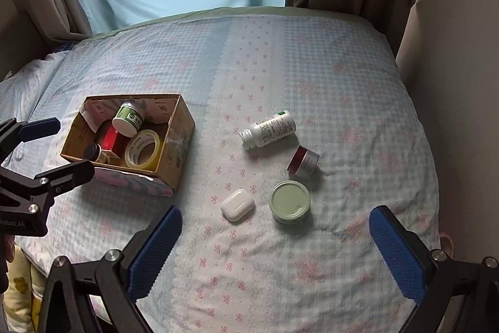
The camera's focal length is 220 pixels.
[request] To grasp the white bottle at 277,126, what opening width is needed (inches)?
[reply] roughly 1.8 inches
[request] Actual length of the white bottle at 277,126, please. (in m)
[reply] roughly 0.106 metres
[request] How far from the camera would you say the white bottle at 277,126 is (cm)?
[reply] roughly 41.8 centimetres
